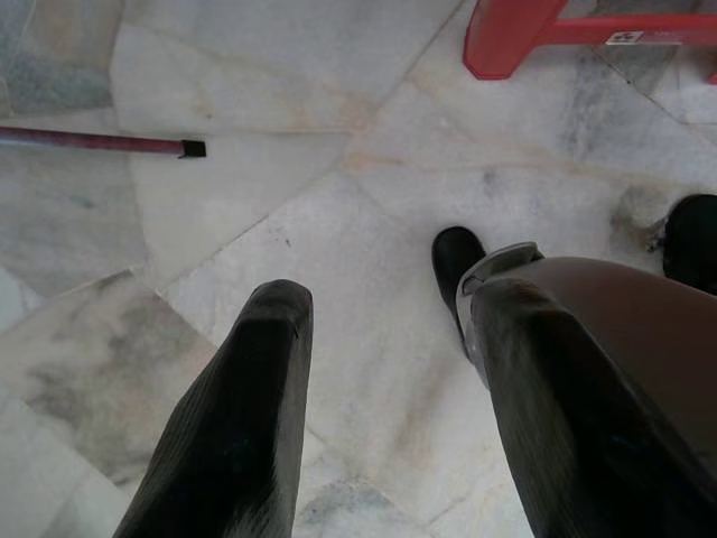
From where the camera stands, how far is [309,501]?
0.691 metres

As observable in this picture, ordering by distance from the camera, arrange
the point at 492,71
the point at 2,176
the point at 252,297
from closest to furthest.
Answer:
1. the point at 252,297
2. the point at 492,71
3. the point at 2,176

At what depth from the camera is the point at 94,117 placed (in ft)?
2.152

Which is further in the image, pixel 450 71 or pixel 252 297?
pixel 450 71

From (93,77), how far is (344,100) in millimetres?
366

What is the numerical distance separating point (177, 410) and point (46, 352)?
81.6 centimetres

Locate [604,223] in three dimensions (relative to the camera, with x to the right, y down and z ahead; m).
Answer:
(0.317, -0.059, 0.601)

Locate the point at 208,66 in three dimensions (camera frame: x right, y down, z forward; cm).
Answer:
(-21.4, -27.9, 62.8)

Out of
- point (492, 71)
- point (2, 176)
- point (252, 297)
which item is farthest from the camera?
point (2, 176)

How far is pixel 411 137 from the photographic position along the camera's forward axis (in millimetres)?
611

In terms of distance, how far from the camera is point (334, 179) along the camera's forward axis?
2.062 ft

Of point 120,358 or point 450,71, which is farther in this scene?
point 120,358

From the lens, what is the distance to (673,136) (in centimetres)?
57.8

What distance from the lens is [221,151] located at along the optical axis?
0.640 metres

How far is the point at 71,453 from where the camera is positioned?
737 millimetres

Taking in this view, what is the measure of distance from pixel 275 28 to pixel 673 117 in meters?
0.529

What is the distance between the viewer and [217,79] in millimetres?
628

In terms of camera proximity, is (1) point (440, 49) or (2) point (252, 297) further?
(1) point (440, 49)

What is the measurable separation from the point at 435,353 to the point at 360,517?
0.280m

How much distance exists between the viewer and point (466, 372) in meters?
0.639

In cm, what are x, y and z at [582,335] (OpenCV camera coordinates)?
(3.4, 1.1, 7.2)

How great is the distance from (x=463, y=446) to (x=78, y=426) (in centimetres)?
60.3

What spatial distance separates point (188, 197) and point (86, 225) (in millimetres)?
169
